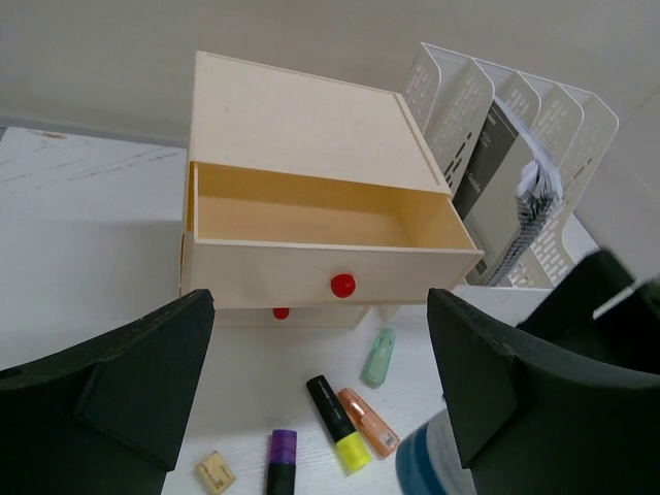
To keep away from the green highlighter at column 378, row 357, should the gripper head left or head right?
left
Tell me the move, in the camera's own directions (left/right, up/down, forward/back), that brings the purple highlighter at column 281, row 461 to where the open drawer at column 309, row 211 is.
2.8 centimeters to the right / 24.2 centimeters up / 0.0 centimeters forward
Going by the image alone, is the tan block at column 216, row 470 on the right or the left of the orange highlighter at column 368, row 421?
left
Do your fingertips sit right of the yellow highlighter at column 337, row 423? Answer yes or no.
no
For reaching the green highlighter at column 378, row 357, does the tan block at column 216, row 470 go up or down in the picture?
up
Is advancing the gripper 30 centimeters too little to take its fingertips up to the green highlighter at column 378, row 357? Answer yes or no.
no
